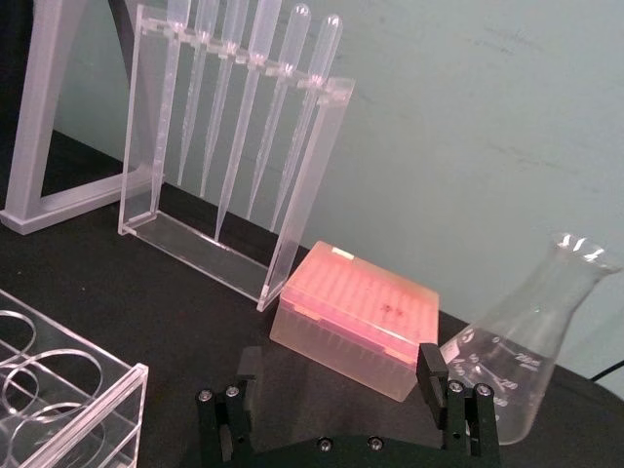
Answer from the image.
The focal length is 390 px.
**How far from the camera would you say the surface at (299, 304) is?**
From the viewpoint of this photo, the surface at (299, 304) is 11.2 inches away.

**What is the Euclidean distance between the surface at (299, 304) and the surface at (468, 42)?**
The segment joining the surface at (299, 304) and the surface at (468, 42) has a length of 19.1 inches.

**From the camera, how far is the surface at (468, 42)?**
The camera is separated from the surface at (468, 42) by 21.6 inches.

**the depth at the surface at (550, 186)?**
The surface at (550, 186) is at a depth of 23.2 inches.

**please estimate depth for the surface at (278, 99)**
The surface at (278, 99) has a depth from the camera of 10.9 inches.

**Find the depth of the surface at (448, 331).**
The surface at (448, 331) appears at a camera distance of 15.5 inches.

